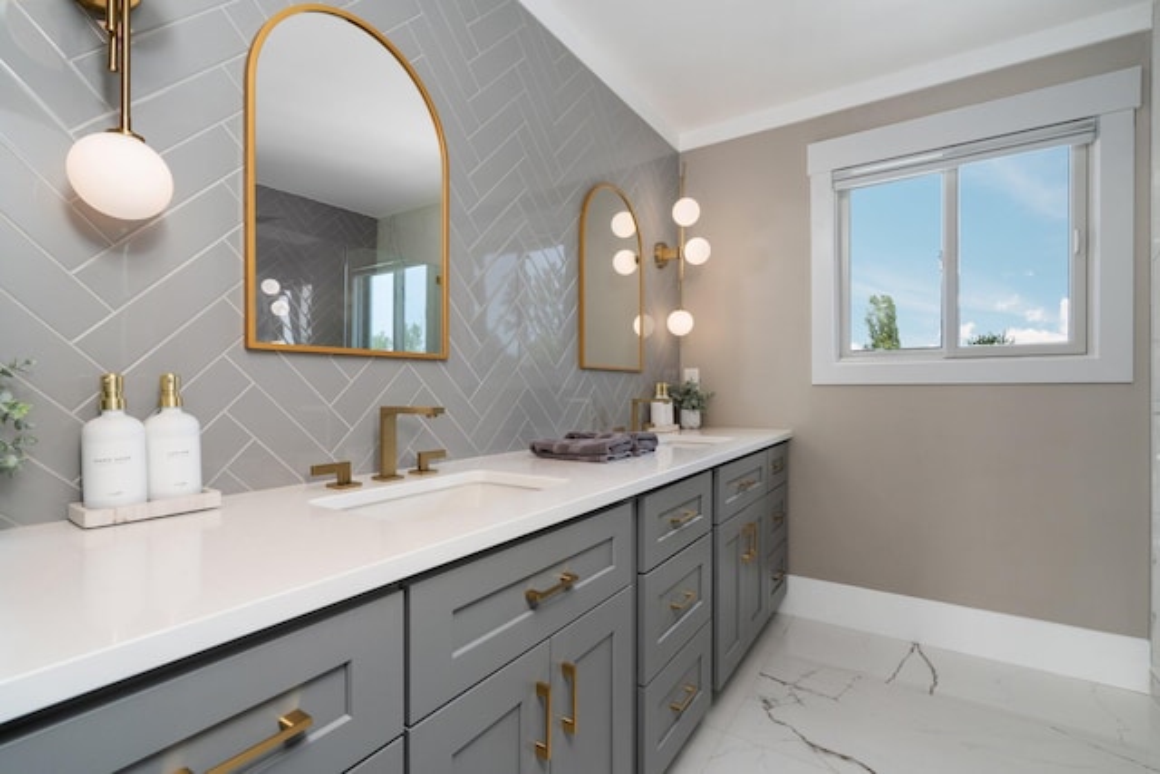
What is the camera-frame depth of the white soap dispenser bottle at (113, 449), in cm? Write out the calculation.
Edges: (111, 373), (115, 508)
Real size across the line of sight ≈ 21.0 cm
Size in pixels = √((115 - 111)² + (508 - 373)²) = 135 px
Focal length ≈ 550 px
Depth = focal length × real size / size in pixels = 550 × 21.0 / 135 = 85.6 cm
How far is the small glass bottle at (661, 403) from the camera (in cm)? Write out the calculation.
Edges: (661, 381), (662, 430)
Real size across the line of sight ≈ 22.7 cm
Size in pixels = √((662 - 661)² + (430 - 381)²) = 49 px
Depth = focal length × real size / size in pixels = 550 × 22.7 / 49 = 254.8 cm
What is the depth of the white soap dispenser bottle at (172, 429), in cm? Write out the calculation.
Edges: (169, 373), (176, 497)
Real size across the line of sight ≈ 20.9 cm
Size in pixels = √((176 - 169)² + (497 - 373)²) = 124 px
Depth = focal length × real size / size in pixels = 550 × 20.9 / 124 = 92.7 cm
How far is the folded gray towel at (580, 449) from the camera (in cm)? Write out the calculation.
Edges: (529, 448), (631, 446)
Real size across the line of sight ≈ 29.8 cm
Size in pixels = √((631 - 529)² + (448 - 446)²) = 102 px
Depth = focal length × real size / size in pixels = 550 × 29.8 / 102 = 160.7 cm
